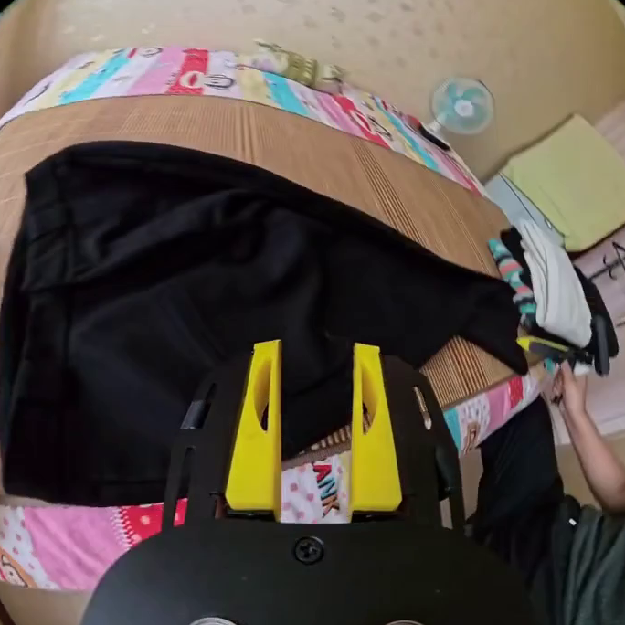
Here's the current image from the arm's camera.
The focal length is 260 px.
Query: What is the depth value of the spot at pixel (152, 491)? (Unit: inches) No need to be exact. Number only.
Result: 7
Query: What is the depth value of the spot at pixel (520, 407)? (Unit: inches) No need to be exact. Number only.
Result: 20
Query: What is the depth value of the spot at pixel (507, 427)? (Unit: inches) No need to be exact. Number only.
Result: 22
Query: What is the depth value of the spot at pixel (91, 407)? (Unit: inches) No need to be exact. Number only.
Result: 7
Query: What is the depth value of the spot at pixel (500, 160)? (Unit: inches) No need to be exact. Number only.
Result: 72
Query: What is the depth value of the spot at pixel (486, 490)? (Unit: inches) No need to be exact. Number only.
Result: 19
